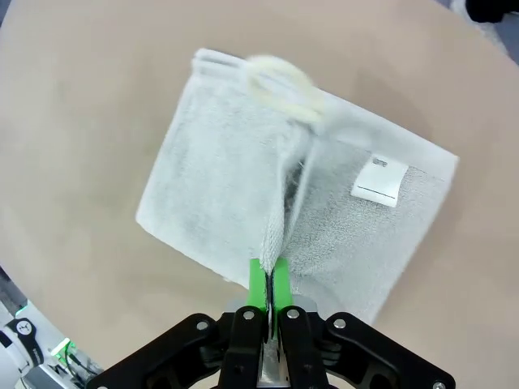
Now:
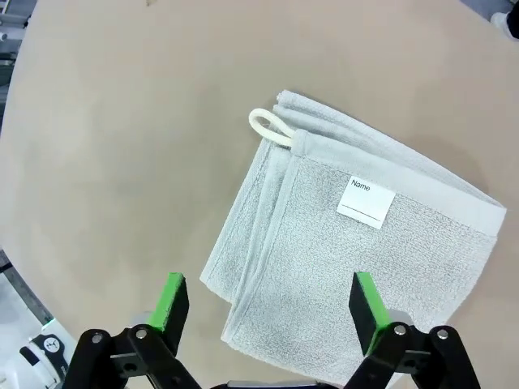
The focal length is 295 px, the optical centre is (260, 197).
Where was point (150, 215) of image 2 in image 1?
[98, 171]
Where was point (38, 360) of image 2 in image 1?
[11, 342]
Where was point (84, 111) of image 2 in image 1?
[47, 89]
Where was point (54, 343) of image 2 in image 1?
[26, 326]
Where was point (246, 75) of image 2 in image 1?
[172, 42]
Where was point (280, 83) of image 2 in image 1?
[198, 45]
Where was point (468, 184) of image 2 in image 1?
[370, 114]
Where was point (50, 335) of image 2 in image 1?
[23, 319]
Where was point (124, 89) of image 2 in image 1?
[79, 66]
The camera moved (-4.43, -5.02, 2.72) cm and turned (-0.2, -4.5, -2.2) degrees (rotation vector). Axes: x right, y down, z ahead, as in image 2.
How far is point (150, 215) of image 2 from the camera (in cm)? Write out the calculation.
In image 1: (98, 171)
Lens distortion: too large to triangulate
Depth by eye ~ 25.8 cm
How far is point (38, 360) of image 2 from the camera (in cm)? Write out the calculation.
In image 1: (11, 342)
Lens distortion: too large to triangulate
Depth by eye ~ 40.5 cm
